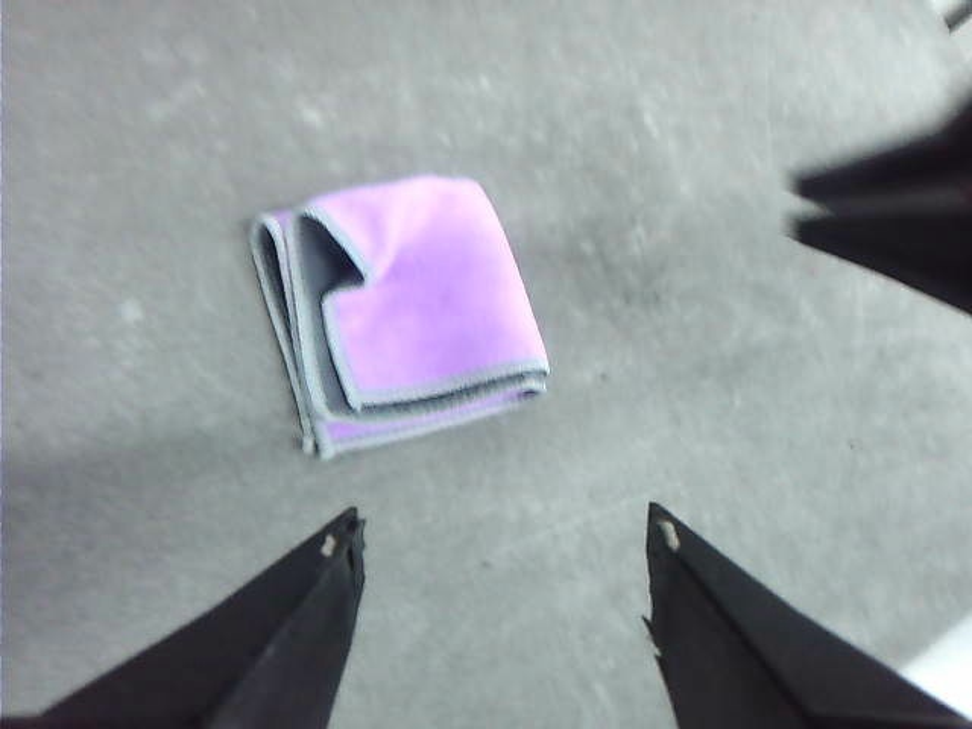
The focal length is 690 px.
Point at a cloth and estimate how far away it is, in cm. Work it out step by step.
Position in the image: (400, 310)
Edges: (367, 185), (433, 431)
Apparent size = √((433 − 367)² + (431 − 185)²) = 255 px
Physical size ≈ 12.7 cm
Depth = focal length × physical size ÷ apparent size = 690 × 12.7 ÷ 255 = 34.4 cm
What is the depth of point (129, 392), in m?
0.281
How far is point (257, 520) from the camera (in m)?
0.285
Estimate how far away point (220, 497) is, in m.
0.282
